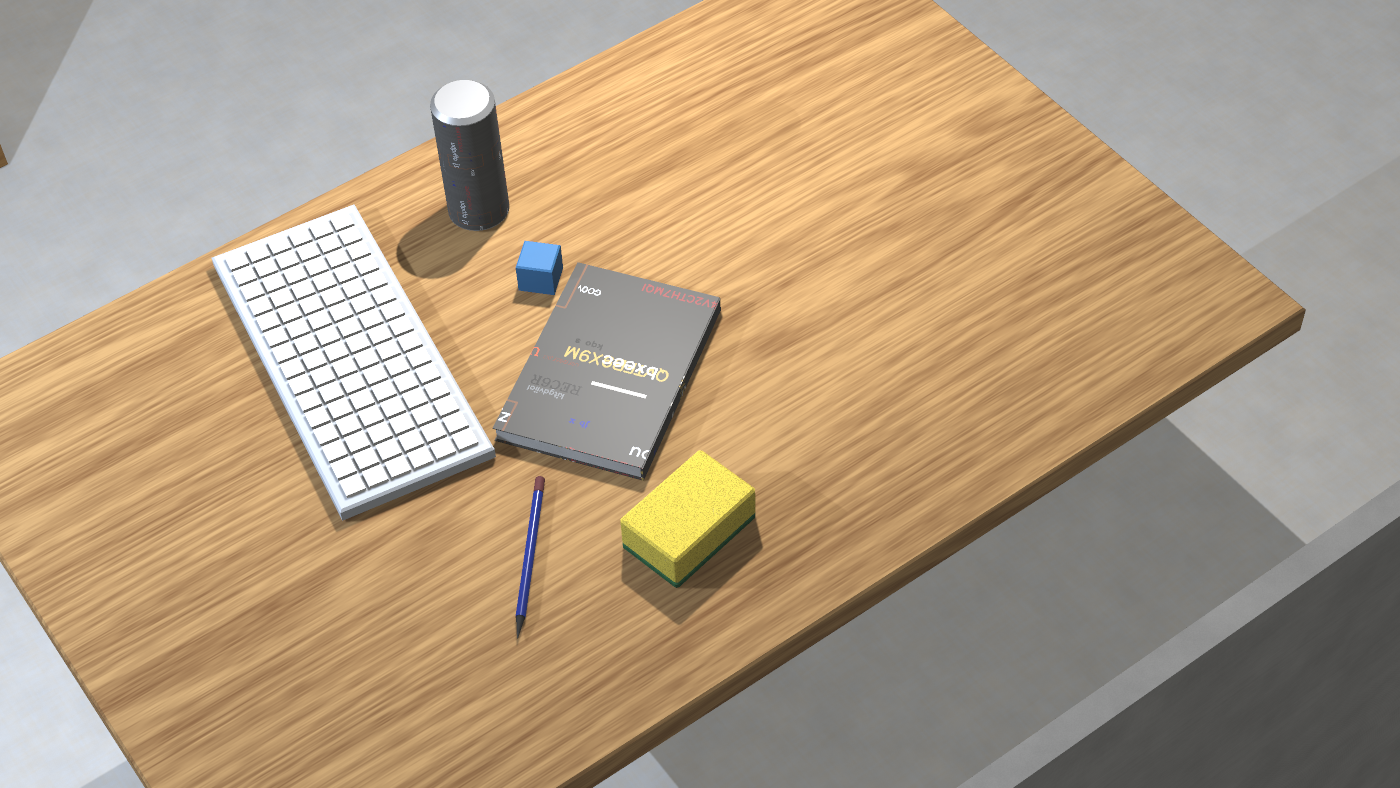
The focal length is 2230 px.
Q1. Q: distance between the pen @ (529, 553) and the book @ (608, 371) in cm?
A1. 18 cm

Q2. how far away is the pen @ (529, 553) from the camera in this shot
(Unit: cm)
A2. 169 cm

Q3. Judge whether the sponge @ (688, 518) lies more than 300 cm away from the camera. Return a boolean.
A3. false

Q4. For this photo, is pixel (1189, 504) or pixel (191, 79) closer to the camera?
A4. pixel (1189, 504)

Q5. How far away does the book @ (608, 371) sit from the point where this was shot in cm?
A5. 179 cm

